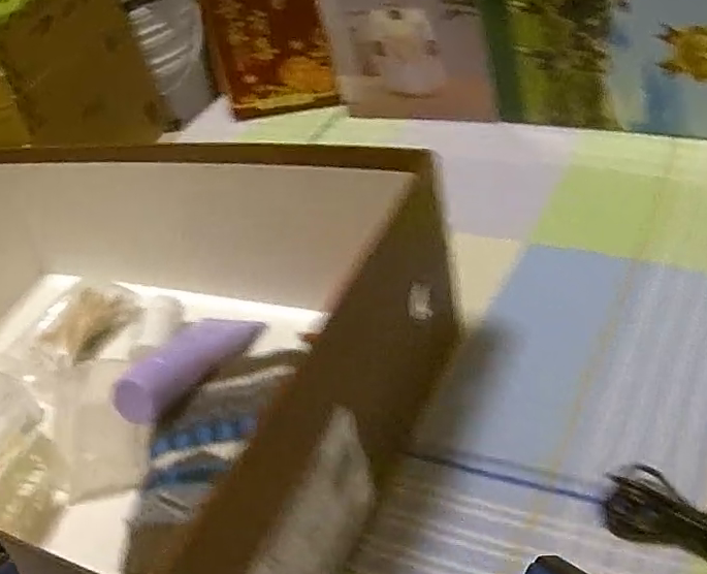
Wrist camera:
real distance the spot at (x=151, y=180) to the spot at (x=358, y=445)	22.3 cm.
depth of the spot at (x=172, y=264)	49.5 cm.
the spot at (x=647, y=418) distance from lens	35.9 cm.
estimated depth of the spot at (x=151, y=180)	44.9 cm.
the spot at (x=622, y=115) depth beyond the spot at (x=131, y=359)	11.4 cm.
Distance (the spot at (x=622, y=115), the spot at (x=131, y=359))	39.5 cm.
